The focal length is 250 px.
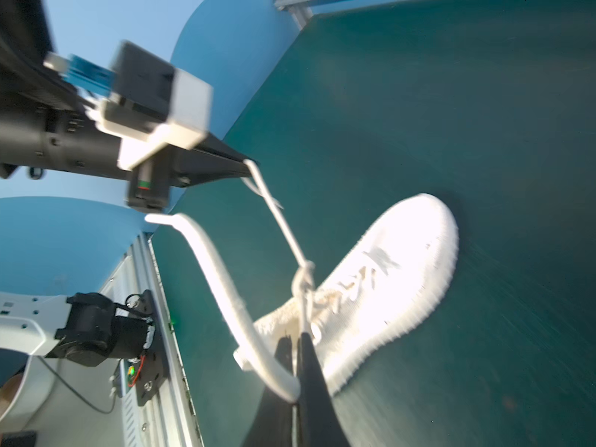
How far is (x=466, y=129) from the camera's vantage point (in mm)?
297

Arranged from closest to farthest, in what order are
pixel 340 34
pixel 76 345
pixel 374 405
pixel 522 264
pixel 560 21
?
pixel 522 264 < pixel 374 405 < pixel 560 21 < pixel 76 345 < pixel 340 34

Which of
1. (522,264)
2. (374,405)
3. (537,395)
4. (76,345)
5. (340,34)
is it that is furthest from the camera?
(340,34)

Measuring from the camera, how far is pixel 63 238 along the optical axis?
0.598 m

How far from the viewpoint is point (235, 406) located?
12.99 inches

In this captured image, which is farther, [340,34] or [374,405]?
[340,34]

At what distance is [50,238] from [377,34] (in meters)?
0.837

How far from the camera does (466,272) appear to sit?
0.247 meters

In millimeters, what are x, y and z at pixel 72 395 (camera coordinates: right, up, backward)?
(-491, -347, -555)

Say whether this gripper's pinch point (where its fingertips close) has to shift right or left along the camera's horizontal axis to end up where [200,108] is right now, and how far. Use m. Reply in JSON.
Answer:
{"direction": "left", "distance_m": 0.049}

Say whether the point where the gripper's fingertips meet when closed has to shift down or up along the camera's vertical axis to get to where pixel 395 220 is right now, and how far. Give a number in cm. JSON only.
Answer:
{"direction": "up", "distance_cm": 4.8}

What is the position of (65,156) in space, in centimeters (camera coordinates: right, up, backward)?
(-16.7, 4.5, -17.1)

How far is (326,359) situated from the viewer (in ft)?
0.820

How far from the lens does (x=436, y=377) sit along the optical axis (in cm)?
23.3

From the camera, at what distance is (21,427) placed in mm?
589

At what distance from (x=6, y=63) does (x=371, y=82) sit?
430 mm

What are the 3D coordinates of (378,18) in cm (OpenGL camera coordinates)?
(15.9, 38.1, -47.5)

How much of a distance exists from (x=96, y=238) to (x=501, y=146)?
2.737 ft

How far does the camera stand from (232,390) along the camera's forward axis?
1.120 feet

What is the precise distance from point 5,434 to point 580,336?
99.9 centimetres

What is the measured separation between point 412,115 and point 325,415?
1.213ft

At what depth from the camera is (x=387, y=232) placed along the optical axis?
0.879 ft

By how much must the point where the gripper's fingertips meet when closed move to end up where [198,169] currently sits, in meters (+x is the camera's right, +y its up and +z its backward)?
(-0.078, 0.086, -0.103)

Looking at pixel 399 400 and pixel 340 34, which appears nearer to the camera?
pixel 399 400

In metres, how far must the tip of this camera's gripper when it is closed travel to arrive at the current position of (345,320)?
0.161

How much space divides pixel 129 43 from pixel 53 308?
40.5 centimetres

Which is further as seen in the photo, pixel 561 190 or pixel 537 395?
pixel 561 190
